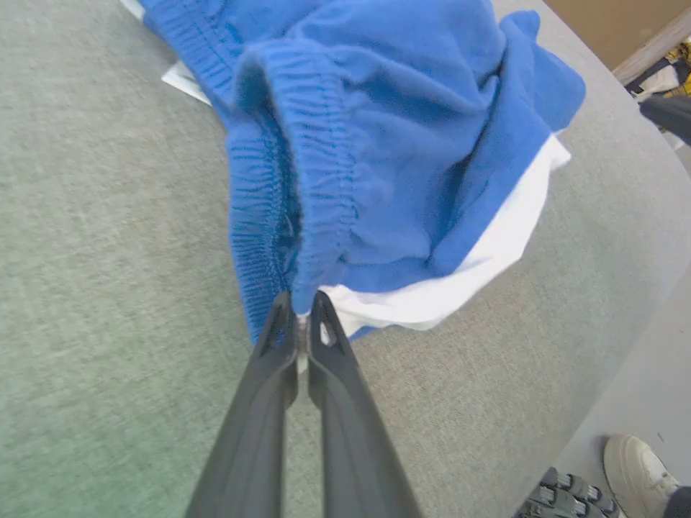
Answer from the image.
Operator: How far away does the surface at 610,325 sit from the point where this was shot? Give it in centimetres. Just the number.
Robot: 24.1
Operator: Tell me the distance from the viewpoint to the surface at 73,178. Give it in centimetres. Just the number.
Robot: 11.2
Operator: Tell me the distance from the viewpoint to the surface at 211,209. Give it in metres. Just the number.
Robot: 0.131
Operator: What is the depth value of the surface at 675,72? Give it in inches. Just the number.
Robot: 43.6
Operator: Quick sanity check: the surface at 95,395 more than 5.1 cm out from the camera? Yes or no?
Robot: Yes
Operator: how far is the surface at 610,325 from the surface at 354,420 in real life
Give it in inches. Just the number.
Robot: 9.7
